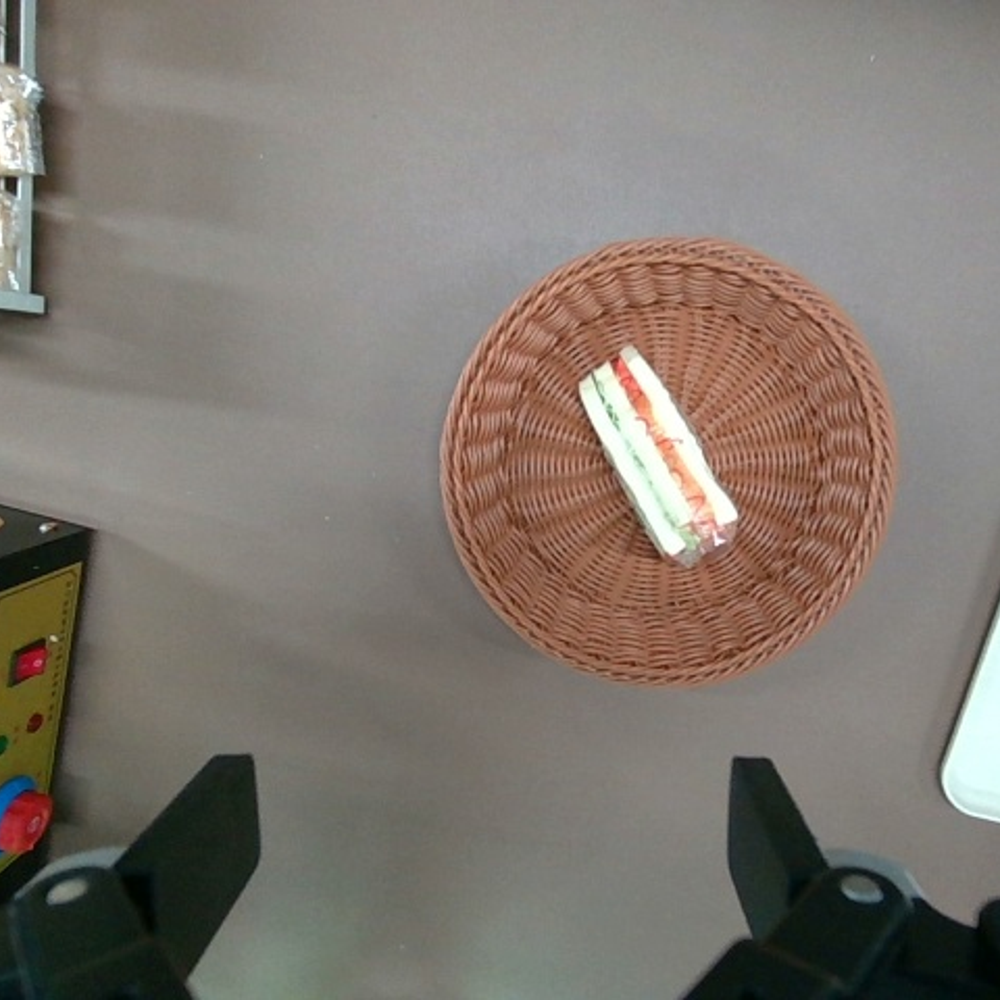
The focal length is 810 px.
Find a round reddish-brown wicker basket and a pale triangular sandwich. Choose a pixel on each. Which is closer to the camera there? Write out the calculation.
Round reddish-brown wicker basket: at (515, 503), depth: about 57.2 cm
Pale triangular sandwich: at (657, 455), depth: about 48.3 cm
Comparison: 48.3 < 57.2
Closer to the camera: pale triangular sandwich
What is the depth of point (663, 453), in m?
0.482
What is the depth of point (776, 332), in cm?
53.5
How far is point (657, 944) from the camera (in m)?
0.642
